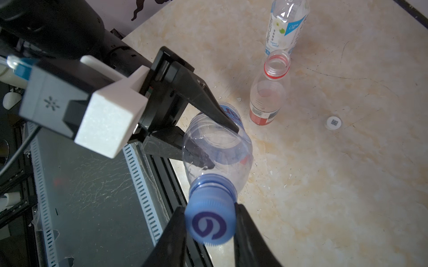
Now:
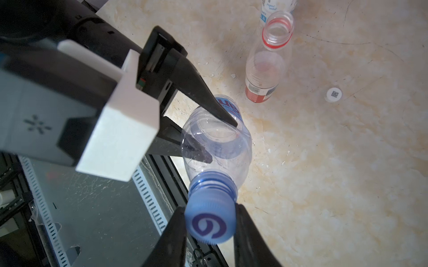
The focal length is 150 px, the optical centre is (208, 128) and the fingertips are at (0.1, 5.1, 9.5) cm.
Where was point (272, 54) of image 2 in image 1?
[273, 83]
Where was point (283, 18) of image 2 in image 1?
[281, 55]
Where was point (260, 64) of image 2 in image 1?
[262, 90]
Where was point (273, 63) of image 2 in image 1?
[275, 90]
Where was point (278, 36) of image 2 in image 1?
[278, 69]
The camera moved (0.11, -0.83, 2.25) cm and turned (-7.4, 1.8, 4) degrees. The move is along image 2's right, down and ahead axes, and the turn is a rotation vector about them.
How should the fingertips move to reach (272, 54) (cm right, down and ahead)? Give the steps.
Same point in image 1: (273, 83)
Lens distortion: small
With the camera's turn undone = (273, 83) rotated by (7.4, -1.8, -4) degrees = (267, 57)
Disparity in x = 267 - 272 = -5 px, too small to triangulate
Depth ≈ 18.5 cm
Right of the camera ≈ 7.8 cm
Down from the camera ≈ -8.5 cm
Offset = (right, down, depth) - fingertips = (7.8, -8.5, 18.5) - (0.1, 5.1, 9.5) = (7.7, -13.6, 9.0) cm
Would the fingertips close on that exact spot? no
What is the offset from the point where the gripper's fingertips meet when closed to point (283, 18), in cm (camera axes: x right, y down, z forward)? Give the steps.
Same point in image 1: (281, 55)
Lens distortion: small
With the camera's turn undone = (281, 55) rotated by (7.4, -1.8, -4) degrees = (274, 25)
Disparity in x = 274 - 283 = -9 px, too small to triangulate
Depth ≈ 16.0 cm
Right of the camera ≈ 8.0 cm
Down from the camera ≈ -11.0 cm
Offset = (right, down, depth) - fingertips = (8.0, -11.0, 16.0) - (0.1, 5.1, 9.5) = (7.9, -16.1, 6.5) cm
Would the fingertips close on that exact spot? no
